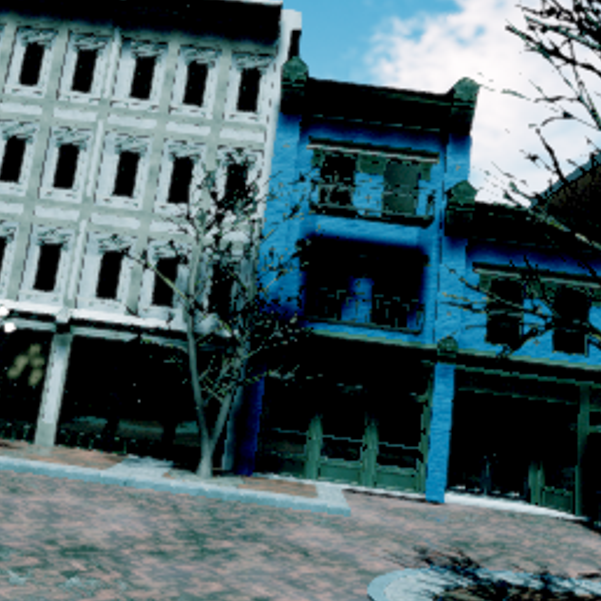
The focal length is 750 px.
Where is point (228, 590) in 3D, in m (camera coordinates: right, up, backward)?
(-0.97, -3.72, -10.22)

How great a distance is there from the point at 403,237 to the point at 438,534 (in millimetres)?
8204

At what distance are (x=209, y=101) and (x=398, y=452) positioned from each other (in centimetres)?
1134

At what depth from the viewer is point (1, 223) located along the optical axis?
21.1m

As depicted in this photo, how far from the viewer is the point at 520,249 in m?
21.3

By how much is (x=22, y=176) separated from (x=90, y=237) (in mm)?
2743

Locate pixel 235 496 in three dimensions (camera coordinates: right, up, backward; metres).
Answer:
(-1.46, -4.21, -16.95)

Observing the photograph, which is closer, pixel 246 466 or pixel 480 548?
pixel 480 548

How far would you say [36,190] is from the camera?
21.2 metres

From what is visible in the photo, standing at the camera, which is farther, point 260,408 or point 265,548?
point 260,408

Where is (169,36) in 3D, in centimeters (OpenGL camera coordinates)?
(-396, 803, -2171)

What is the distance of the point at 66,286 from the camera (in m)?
20.9

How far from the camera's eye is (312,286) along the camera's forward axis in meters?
21.1

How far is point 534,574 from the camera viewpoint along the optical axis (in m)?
13.8

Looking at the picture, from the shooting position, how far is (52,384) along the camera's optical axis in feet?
68.1

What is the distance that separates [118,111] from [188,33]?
3.19 metres

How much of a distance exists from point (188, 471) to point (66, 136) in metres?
10.2

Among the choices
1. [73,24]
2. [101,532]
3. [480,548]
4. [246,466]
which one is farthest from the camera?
[73,24]

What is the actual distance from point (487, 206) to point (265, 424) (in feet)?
27.8

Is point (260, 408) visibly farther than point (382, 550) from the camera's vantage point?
Yes

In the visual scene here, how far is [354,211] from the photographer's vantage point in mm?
20125

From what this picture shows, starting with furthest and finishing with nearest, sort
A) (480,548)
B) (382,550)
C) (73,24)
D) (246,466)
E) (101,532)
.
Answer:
(73,24), (246,466), (480,548), (382,550), (101,532)

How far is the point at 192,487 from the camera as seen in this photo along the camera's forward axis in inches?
668
